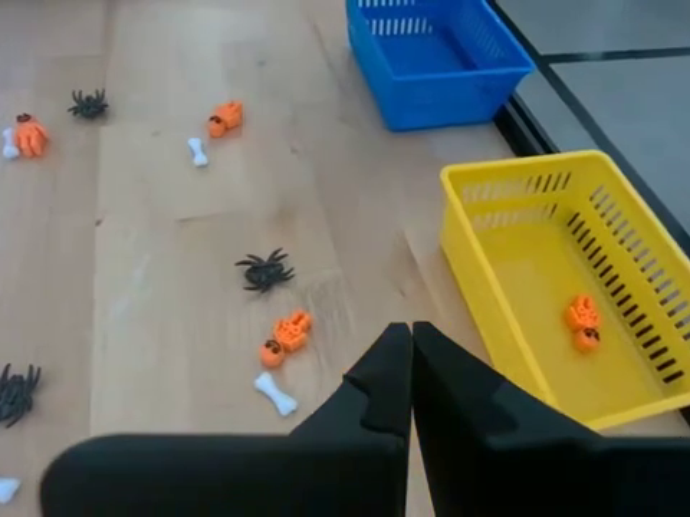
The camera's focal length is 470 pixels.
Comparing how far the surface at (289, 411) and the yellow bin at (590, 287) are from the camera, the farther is the yellow bin at (590, 287).
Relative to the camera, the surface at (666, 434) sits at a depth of 0.243 m.
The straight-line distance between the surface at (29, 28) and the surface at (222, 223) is 0.275 m.
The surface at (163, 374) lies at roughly 0.247 m from the camera.
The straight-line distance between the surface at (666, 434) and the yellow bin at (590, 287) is 0.091 m.
